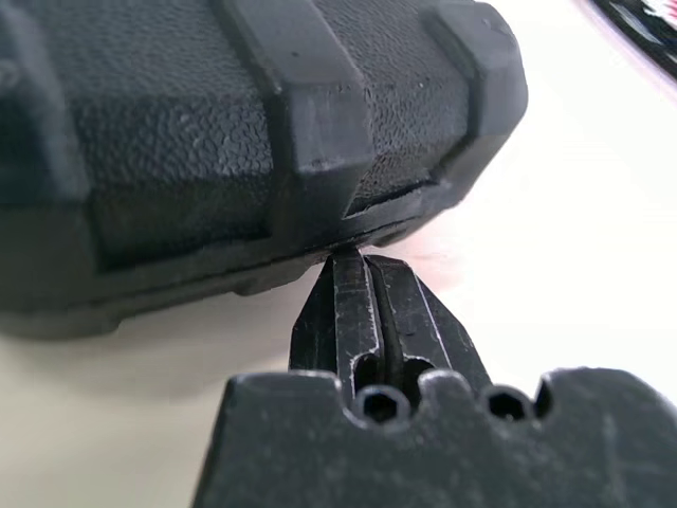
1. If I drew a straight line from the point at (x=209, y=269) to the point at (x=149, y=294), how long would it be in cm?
1.2 centimeters
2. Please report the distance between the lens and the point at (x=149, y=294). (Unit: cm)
7.4 centimeters
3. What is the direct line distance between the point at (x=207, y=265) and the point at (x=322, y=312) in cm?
2.2 centimeters
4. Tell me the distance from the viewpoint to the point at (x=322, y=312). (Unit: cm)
7.1 centimeters
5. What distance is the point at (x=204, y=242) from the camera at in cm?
7.0 centimeters
